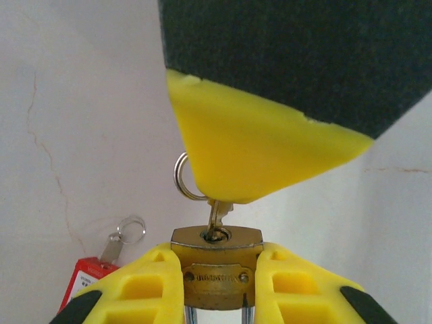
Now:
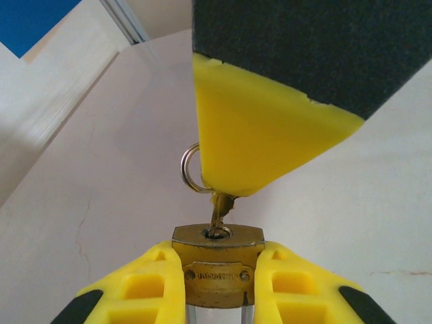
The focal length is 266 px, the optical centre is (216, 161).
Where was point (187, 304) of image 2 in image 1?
on the gripper
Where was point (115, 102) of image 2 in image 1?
out of view
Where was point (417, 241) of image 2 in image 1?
[418, 140]
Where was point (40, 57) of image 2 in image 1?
out of view
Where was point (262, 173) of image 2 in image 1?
moved
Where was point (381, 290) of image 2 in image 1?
[373, 186]
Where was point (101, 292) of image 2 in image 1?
on the gripper
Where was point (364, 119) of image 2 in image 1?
moved
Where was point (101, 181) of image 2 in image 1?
[47, 55]
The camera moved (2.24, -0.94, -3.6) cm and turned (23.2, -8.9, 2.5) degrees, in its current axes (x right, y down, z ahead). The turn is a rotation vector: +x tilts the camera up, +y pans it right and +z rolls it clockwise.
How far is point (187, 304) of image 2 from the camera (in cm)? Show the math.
Same point in image 1: it moves with the camera, so can't triangulate
Depth ≈ 6.7 cm
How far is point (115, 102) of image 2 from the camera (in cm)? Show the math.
Same point in image 1: out of view, so can't triangulate
Depth ≈ 51.2 cm
